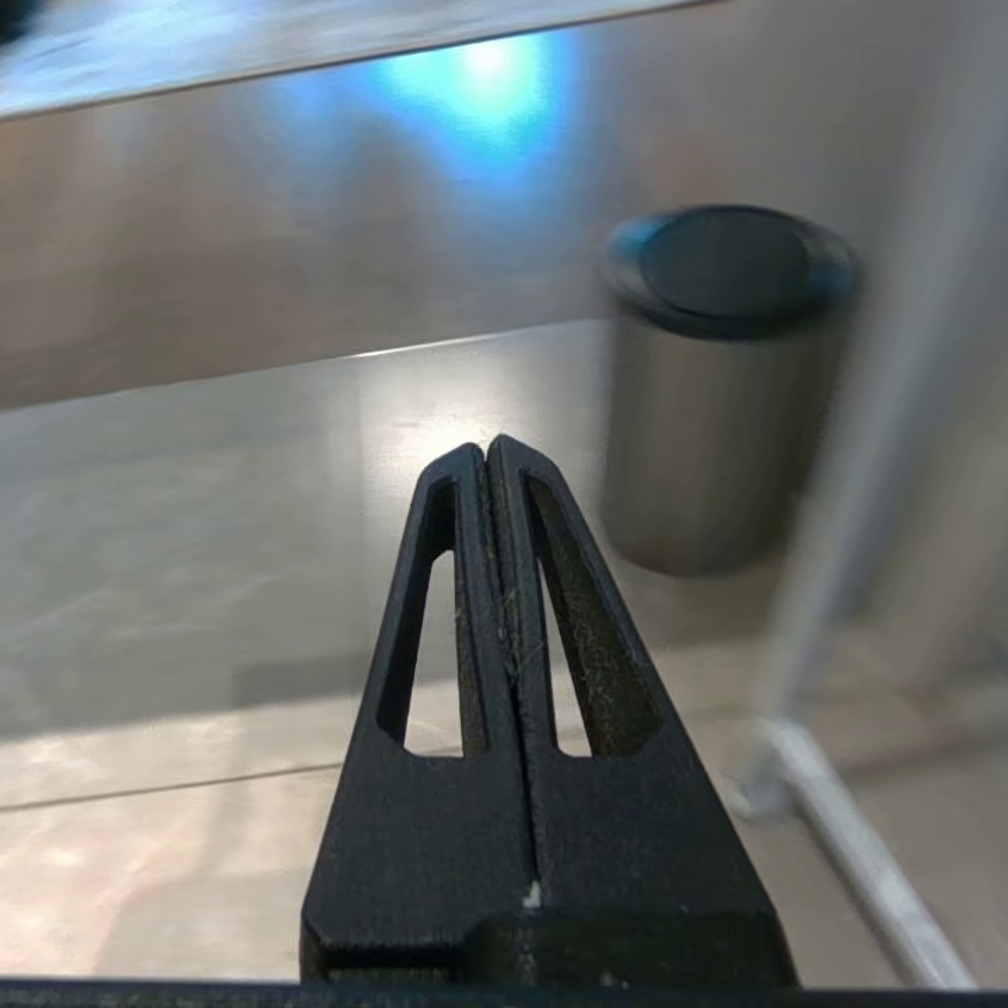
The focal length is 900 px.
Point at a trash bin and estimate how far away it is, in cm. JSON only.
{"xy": [725, 275], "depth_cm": 78.2}
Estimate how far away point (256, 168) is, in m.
1.624
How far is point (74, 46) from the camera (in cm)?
211.7
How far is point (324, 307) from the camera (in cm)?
131.9
